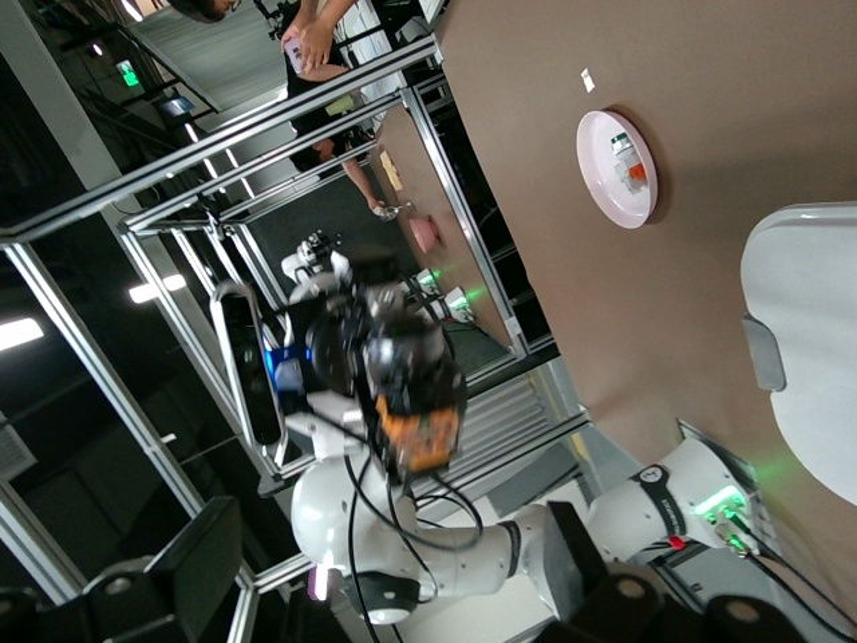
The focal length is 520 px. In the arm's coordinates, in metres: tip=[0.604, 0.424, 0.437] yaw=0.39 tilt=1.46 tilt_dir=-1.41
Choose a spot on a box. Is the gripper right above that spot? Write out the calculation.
Box: at (804, 335)
Where the gripper would land: right of the image
Gap right in the image ≈ 0.055 m (measured parallel to the ground, though from here the point appears left of the landing spot)
Gap up in the image ≈ -0.189 m
Image right, in the arm's axes = (cos(yaw), sin(yaw)) = (cos(0.39), sin(0.39)) = (0.925, 0.380)
Image up, in the arm's axes = (-sin(yaw), cos(yaw)) = (-0.380, 0.925)
Move = gap right × image right + gap up × image up = 0.055 × (0.925, 0.380) + (-0.189) × (-0.380, 0.925) = (0.123, -0.154) m
Target = tip + move = (0.604, 0.424) + (0.123, -0.154) = (0.727, 0.270) m
Distance to move = √(0.123² + (-0.154)²) = 0.197 m
Lined up (within 0.02 m)? 0.197 ≥ 0.02, so no
